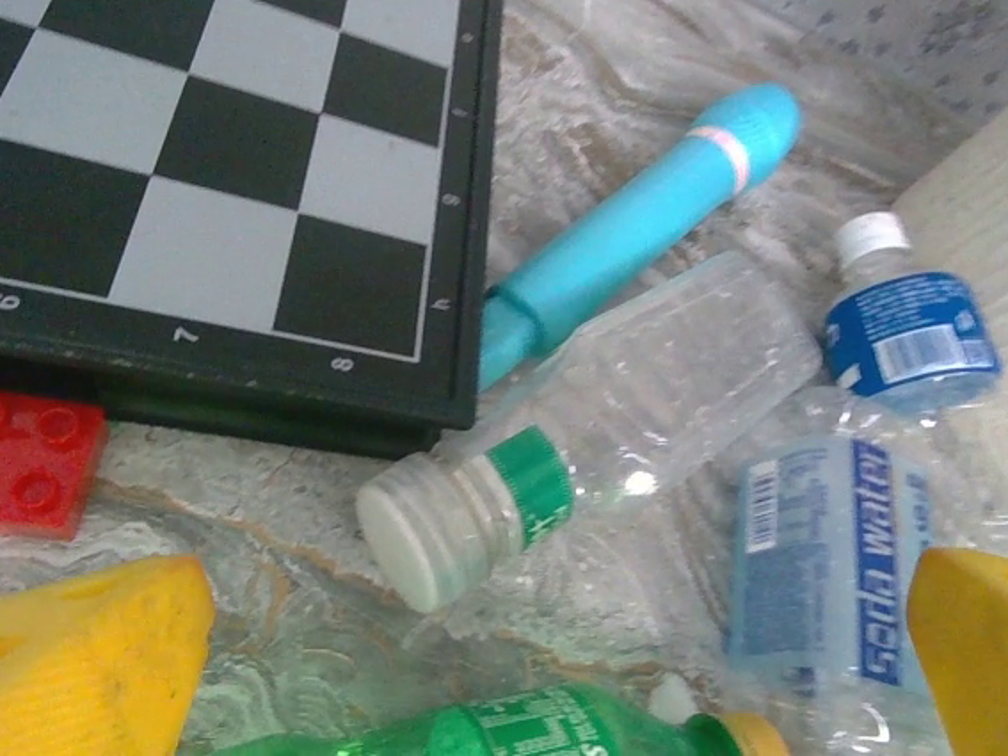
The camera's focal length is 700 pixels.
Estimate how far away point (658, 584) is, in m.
0.248
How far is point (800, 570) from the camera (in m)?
0.224
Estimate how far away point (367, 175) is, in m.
0.221
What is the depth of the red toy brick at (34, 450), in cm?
17.4
